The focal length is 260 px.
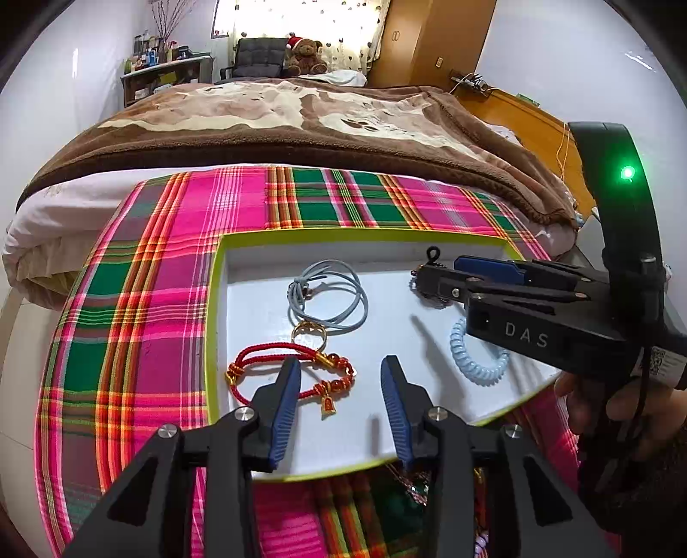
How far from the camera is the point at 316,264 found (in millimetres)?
178

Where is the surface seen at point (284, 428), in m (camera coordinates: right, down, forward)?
(-0.019, 0.046, 0.083)

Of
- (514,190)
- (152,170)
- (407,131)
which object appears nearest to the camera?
(152,170)

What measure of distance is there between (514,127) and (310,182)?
159.1 cm

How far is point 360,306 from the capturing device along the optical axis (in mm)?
184

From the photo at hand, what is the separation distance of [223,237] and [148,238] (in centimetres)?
9.8

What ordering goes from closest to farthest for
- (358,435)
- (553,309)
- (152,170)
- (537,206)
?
(553,309)
(358,435)
(152,170)
(537,206)

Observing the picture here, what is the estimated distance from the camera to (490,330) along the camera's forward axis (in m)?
0.096

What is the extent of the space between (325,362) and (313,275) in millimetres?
60

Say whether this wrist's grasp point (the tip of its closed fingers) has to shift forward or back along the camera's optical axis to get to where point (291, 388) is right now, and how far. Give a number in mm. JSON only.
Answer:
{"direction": "back", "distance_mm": 29}

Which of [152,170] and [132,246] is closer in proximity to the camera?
[132,246]

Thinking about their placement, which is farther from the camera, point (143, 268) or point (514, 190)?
point (514, 190)

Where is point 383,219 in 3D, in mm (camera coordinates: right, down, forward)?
(45, -80, 264)

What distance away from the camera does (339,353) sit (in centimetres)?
15.9

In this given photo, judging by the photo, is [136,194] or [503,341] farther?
[136,194]

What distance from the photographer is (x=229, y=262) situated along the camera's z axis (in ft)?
0.573

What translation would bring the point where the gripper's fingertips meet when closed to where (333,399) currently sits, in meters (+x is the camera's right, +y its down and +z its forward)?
(-0.003, 0.023, 0.009)

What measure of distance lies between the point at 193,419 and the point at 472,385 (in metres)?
0.178

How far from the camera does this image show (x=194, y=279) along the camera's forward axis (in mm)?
174

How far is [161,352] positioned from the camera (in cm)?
13.5

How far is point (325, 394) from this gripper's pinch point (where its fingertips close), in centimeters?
2.0

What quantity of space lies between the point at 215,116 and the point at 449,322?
0.783 meters

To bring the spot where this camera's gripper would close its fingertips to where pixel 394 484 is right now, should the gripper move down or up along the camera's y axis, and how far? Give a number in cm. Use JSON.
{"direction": "down", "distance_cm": 6.8}

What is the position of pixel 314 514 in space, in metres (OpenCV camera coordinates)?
(-0.012, 0.110, 0.099)

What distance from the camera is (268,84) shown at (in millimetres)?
1043

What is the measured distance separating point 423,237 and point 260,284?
0.136 metres

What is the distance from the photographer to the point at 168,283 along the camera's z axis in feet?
0.547
